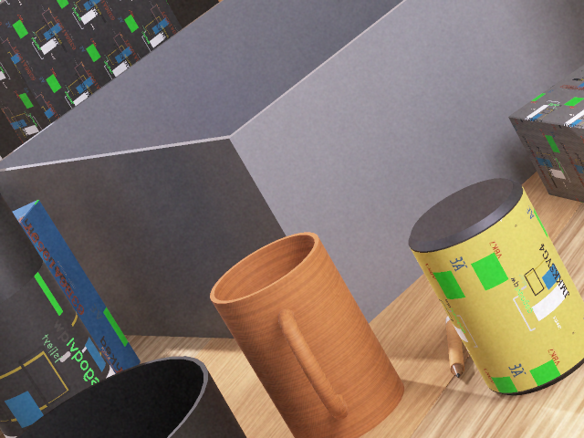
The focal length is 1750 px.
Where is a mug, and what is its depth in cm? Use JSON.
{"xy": [307, 339], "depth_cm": 106.6}
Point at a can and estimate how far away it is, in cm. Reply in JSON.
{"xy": [502, 286], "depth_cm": 99.3}
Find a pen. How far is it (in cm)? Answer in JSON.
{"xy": [454, 349], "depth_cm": 110.6}
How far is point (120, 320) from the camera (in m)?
1.485
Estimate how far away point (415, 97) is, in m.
1.274
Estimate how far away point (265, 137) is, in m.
1.198
